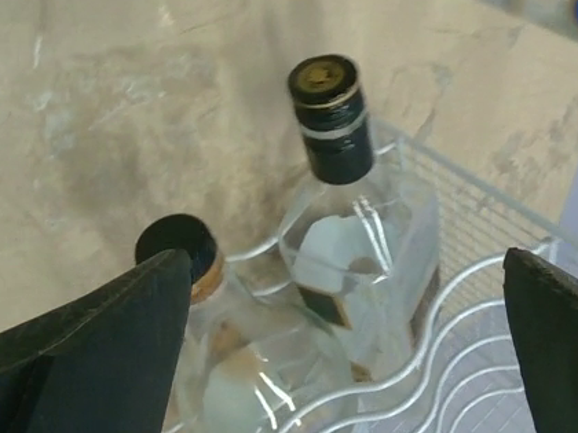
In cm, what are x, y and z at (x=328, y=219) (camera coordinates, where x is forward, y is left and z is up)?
(28.9, -1.9, -0.1)

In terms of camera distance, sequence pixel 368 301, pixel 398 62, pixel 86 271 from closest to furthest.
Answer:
pixel 86 271, pixel 368 301, pixel 398 62

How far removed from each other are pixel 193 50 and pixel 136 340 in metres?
0.163

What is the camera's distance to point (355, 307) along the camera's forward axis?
11.97 inches

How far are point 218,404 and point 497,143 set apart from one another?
0.971 ft

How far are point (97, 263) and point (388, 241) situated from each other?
0.439ft

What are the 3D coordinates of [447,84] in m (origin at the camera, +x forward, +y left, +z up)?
(0.367, -0.101, 0.084)

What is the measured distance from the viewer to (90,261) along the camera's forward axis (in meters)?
0.277

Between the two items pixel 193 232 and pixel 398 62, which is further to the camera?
pixel 398 62

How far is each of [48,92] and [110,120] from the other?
2.7cm

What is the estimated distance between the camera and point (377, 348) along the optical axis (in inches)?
12.58

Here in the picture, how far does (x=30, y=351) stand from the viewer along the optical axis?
8.5 centimetres

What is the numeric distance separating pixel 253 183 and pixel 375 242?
0.071m

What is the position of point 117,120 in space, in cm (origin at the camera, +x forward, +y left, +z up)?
(24.6, 6.8, 3.9)

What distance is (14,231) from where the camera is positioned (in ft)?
0.810

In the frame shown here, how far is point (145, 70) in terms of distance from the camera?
0.790 feet

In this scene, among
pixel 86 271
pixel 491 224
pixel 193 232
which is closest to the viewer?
pixel 193 232

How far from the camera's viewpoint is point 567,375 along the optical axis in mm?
107

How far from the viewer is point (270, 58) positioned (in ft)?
0.899

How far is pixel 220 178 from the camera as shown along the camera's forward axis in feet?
0.973

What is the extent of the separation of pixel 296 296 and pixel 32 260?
0.145 meters

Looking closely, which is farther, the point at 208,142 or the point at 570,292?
the point at 208,142
